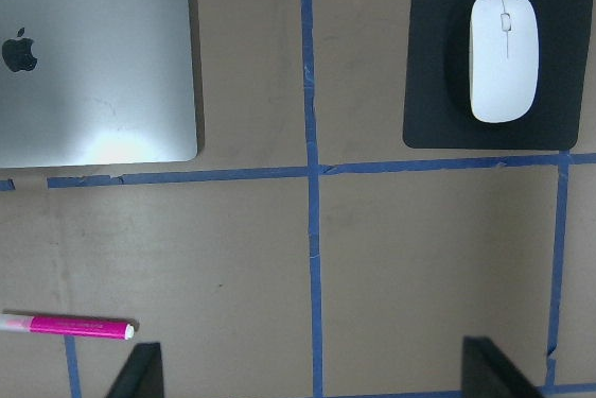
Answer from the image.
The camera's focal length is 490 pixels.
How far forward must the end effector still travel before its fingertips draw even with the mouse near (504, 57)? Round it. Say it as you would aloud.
Twenty-eight centimetres.
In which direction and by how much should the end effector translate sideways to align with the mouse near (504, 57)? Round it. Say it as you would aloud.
Nineteen centimetres right.
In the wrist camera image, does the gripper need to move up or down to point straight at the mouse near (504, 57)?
Up.
